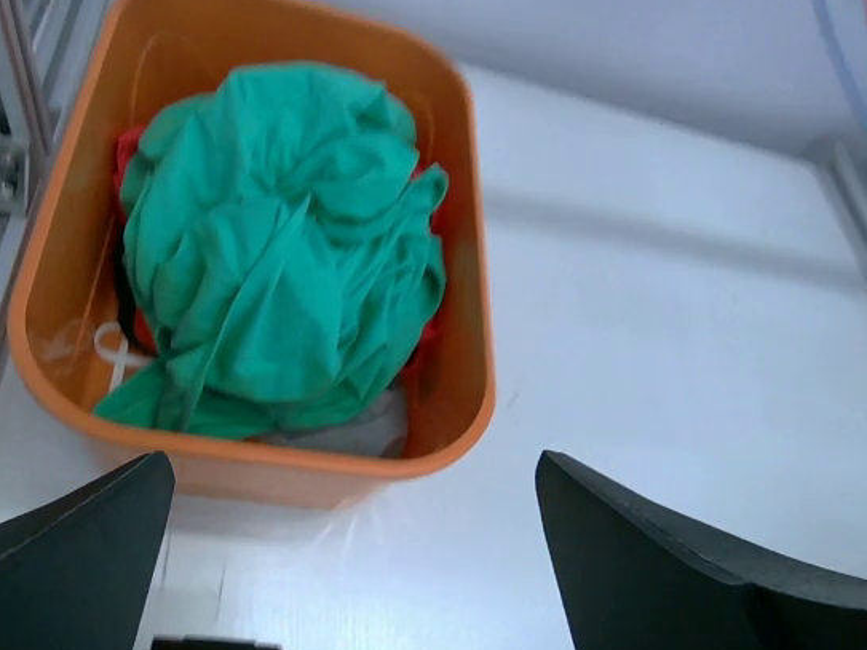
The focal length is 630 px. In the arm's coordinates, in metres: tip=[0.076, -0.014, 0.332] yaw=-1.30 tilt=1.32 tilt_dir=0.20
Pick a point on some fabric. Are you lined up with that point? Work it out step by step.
Fabric: pixel (286, 270)
Where the gripper would land, going straight down: (245, 601)
Error right in the picture ≈ 0.000 m
Error up in the picture ≈ 0.170 m
Picture right, in the arm's axes = (cos(yaw), sin(yaw)) = (cos(-1.30), sin(-1.30)) = (0.267, -0.964)
Picture up, in the arm's axes = (-sin(yaw), cos(yaw)) = (0.964, 0.267)
Move = error right × picture right + error up × picture up = 0.000 × (0.267, -0.964) + 0.170 × (0.964, 0.267) = (0.164, 0.045) m
Target = tip + move = (0.076, -0.014) + (0.164, 0.045) = (0.240, 0.031) m
Distance to move = √(0.164² + 0.045²) = 0.170 m
Lined up (within 0.02 m)? 0.170 ≥ 0.02, so no
